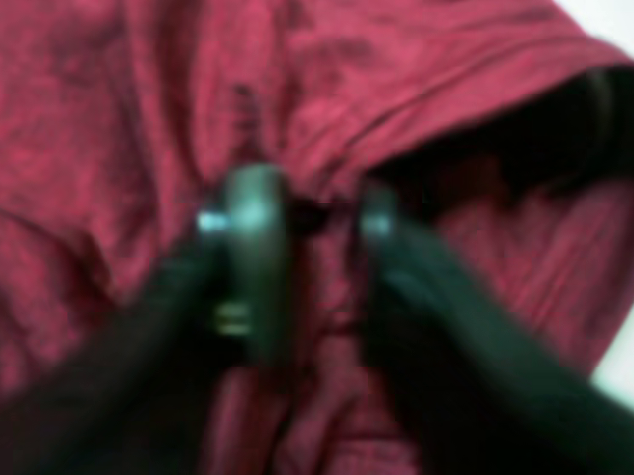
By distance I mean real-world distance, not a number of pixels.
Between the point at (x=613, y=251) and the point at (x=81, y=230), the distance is 0.13 m.
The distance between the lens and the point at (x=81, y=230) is 0.12 m.
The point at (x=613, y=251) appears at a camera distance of 0.11 m.
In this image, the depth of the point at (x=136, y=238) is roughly 0.12 m.
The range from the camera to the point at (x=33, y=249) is 0.12 m.
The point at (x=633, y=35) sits 0.13 m from the camera.
